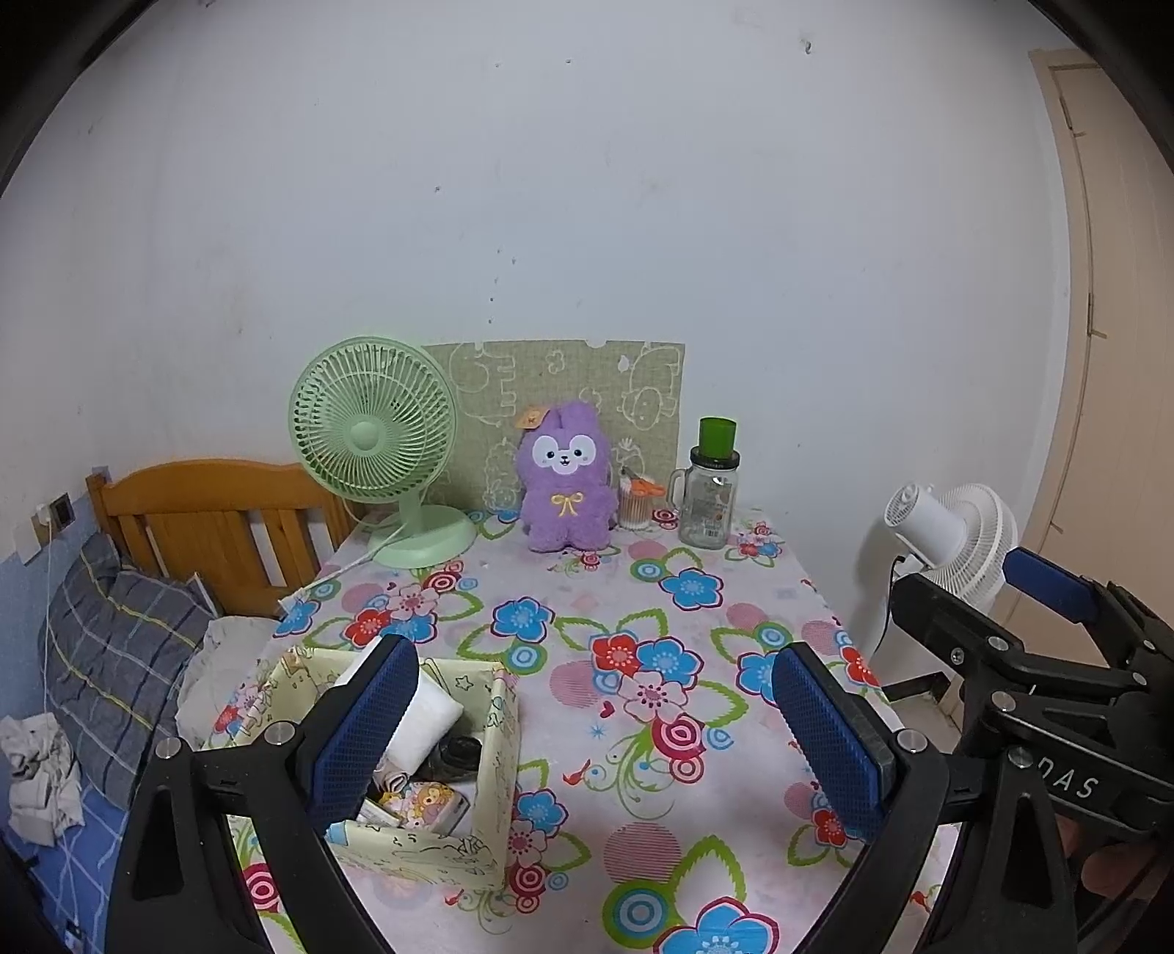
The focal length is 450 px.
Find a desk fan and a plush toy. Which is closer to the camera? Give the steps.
Desk fan: at (373, 405), depth: about 46.1 cm
Plush toy: at (569, 505), depth: about 63.2 cm
Depths: 46.1 < 63.2
Closer to the camera: desk fan
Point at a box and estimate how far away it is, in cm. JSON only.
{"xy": [475, 859], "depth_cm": 19.5}
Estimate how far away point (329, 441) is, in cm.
46.8
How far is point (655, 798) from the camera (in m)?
0.31
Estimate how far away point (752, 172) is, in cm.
53.3
